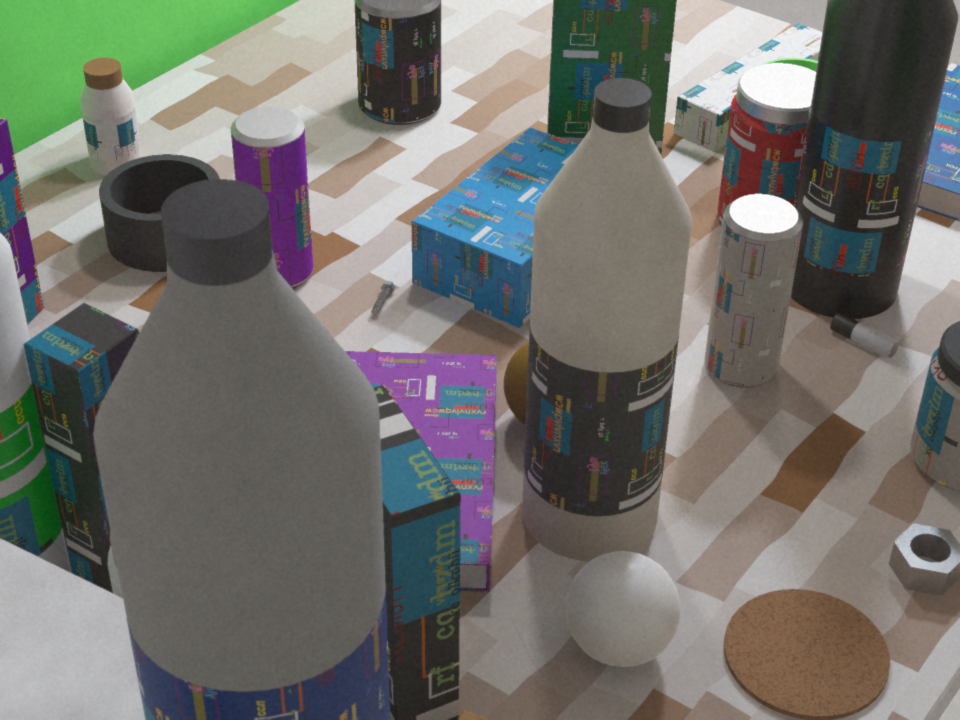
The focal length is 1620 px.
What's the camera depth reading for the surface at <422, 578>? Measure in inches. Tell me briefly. Approximately 32.7 inches.
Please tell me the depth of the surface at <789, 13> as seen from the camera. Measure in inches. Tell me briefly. Depth: 116.3 inches.
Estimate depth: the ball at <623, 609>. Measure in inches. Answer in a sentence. It's about 35.9 inches away.
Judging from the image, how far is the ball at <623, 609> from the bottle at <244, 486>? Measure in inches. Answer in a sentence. That's roughly 18.9 inches.
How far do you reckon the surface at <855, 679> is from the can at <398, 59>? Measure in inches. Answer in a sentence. That's roughly 26.8 inches.
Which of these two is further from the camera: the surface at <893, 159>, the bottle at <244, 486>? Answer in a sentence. The more distant is the surface at <893, 159>.
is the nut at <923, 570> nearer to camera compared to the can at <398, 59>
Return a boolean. true
